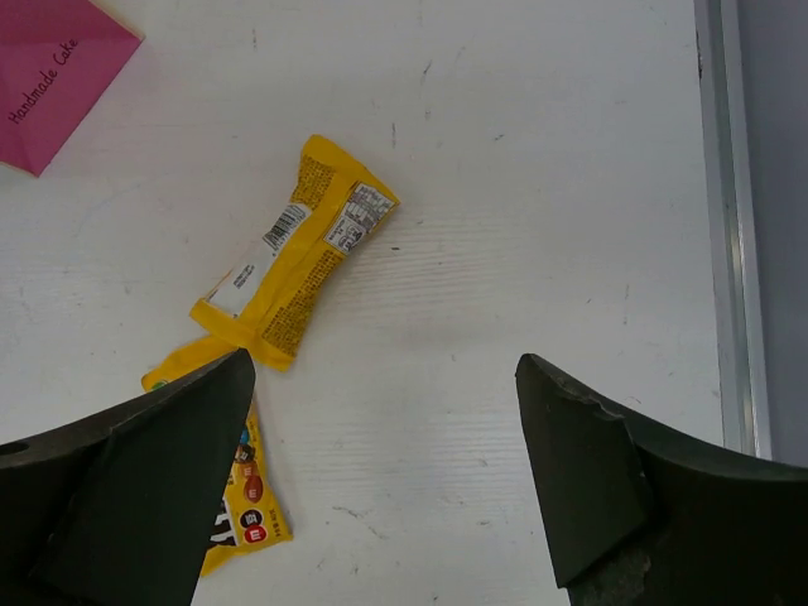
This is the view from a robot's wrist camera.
- the yellow pack at <259, 308> sideways distance from gripper (cm; count right as positive): -7.6
- the yellow packet at <250, 524> sideways distance from gripper (cm; use signs: + is right): -8.2
- gripper approach distance the yellow pack at <259, 308> (cm): 9.4
